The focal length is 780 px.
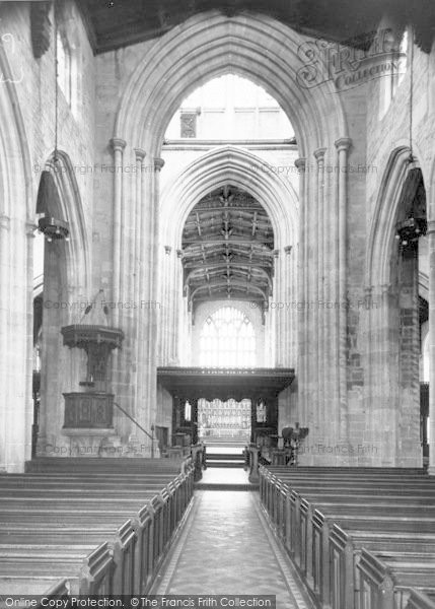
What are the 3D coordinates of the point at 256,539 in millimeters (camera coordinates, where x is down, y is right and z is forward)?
(2974, 488, 9828)

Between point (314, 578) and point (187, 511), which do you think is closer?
point (314, 578)

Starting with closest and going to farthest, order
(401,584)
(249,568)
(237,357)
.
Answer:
(401,584), (249,568), (237,357)

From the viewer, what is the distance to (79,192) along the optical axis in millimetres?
17266

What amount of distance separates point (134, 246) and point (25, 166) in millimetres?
6349

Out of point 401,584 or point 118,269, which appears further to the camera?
point 118,269

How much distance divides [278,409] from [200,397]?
2.90 meters

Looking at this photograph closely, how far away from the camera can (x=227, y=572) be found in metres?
7.47

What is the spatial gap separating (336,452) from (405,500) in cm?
1013

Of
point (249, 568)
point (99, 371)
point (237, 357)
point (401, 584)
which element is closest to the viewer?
point (401, 584)

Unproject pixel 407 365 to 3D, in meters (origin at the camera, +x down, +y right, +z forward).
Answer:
(1.41, 4.35, 17.78)

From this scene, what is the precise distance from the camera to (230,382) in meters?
25.4

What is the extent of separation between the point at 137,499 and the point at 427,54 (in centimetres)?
993

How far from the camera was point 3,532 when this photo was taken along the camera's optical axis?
5238 mm

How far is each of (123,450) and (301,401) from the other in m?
5.05

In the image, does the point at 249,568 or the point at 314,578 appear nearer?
the point at 314,578

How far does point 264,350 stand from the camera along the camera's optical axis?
4812cm

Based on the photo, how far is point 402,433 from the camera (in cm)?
1750

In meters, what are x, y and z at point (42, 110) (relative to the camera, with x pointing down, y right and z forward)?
(-3.52, -3.18, 14.06)

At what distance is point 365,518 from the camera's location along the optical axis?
6.51m

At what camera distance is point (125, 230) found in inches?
743

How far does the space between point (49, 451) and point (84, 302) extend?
11.2ft

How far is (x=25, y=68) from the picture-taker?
12.9m
